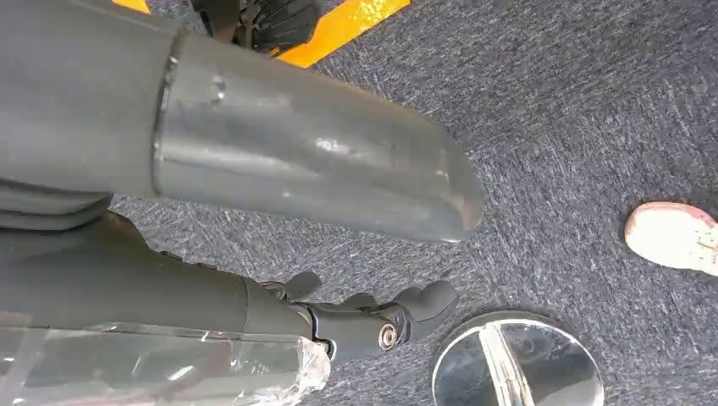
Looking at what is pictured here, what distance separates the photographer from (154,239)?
797mm

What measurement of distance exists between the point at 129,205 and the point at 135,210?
0.016 m

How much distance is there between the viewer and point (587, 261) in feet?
2.182

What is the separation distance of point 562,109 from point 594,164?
0.366 feet

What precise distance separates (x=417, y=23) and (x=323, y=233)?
421 millimetres

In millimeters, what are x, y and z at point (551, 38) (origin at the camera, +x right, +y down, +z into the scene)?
(316, -276, 598)

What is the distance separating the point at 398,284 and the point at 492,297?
18.3cm

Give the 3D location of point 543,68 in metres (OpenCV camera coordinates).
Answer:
(0.307, -0.231, 0.609)

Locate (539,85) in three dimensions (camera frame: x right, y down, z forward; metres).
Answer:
(0.305, -0.203, 0.616)

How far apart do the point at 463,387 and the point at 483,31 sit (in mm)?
669

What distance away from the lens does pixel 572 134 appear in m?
0.624

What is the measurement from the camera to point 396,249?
0.721 metres

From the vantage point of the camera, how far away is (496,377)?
0.703m

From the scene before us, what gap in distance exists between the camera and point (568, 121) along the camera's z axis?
2.036 ft

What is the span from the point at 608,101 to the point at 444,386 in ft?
1.985

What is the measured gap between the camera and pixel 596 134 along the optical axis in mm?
618

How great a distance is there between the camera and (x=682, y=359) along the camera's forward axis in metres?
0.677

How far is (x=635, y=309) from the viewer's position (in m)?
0.670
